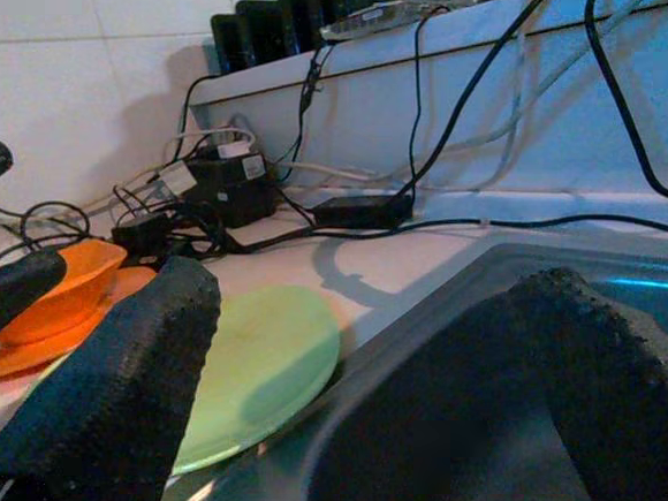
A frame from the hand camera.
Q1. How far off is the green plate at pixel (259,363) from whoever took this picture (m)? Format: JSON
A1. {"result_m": 0.342}

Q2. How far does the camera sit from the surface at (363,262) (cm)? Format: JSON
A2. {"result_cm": 51.4}

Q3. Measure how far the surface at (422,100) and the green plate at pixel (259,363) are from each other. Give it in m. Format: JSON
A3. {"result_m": 0.357}

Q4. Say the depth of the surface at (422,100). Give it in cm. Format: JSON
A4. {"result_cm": 53.4}

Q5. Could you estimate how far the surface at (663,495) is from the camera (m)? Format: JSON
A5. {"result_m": 0.062}

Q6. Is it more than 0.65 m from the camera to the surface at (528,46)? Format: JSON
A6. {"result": false}

